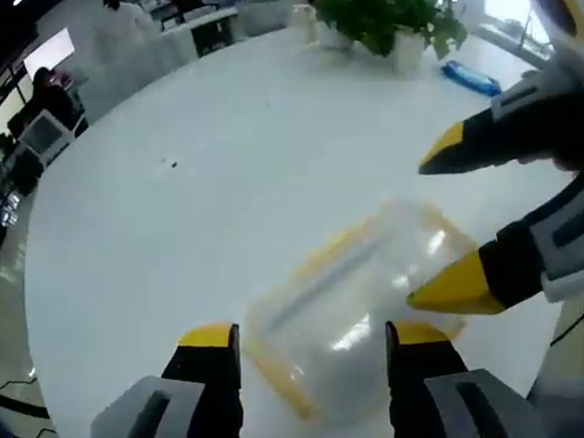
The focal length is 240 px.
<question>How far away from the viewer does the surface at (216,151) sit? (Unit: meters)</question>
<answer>approximately 0.368 m</answer>
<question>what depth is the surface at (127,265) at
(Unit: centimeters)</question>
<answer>approximately 27.1 cm</answer>
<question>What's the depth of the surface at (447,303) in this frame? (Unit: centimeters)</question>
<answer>approximately 8.2 cm</answer>
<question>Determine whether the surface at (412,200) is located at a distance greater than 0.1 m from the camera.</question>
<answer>yes</answer>
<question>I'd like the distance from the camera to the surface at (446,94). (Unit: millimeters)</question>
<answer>approximately 416 mm</answer>
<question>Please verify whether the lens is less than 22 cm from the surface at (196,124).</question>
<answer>no</answer>
